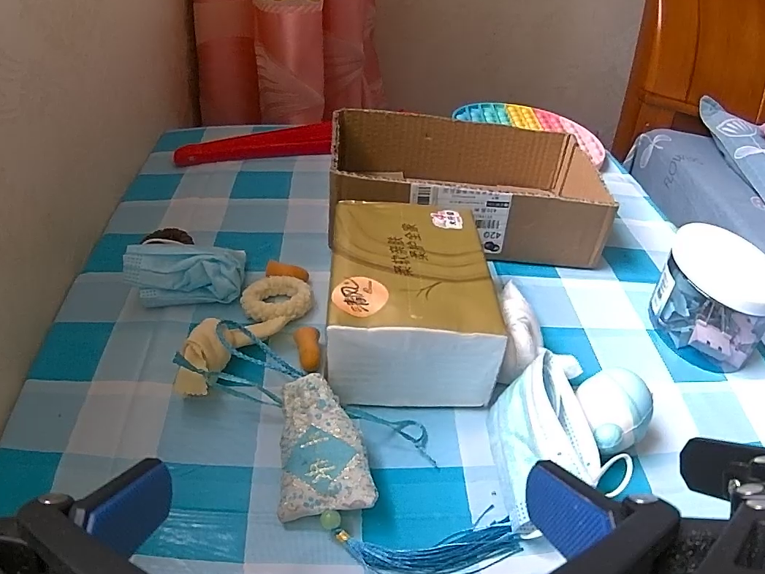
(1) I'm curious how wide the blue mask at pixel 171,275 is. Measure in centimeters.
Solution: The blue mask at pixel 171,275: about 4.2 cm.
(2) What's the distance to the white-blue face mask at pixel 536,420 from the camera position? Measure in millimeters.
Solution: Somewhere near 257 mm.
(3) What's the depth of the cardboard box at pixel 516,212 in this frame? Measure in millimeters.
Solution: Roughly 393 mm from the viewpoint.
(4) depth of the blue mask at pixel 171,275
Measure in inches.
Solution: 14.1 in or so.
